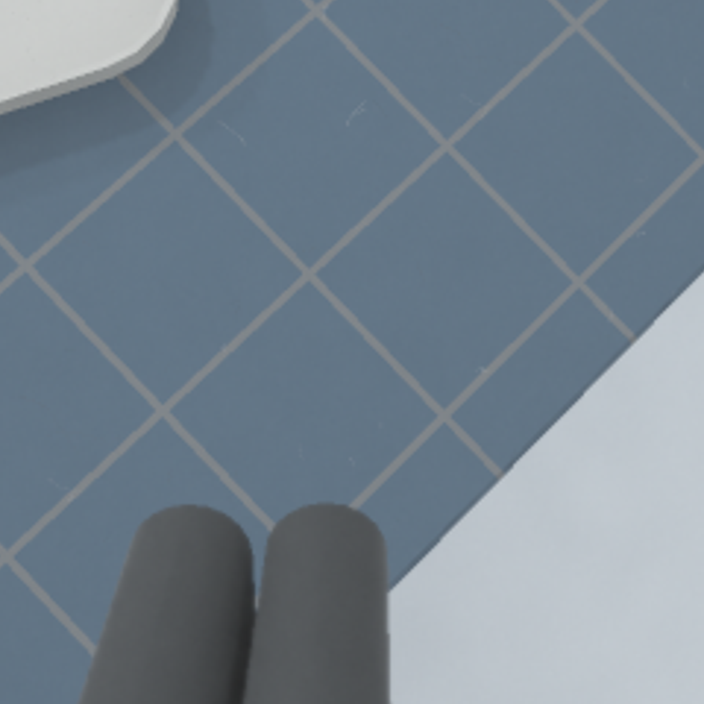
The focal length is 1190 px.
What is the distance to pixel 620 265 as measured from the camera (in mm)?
336

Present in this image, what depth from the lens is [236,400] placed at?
326mm

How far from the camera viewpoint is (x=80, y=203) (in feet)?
1.071

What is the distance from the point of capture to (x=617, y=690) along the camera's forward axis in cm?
119.1
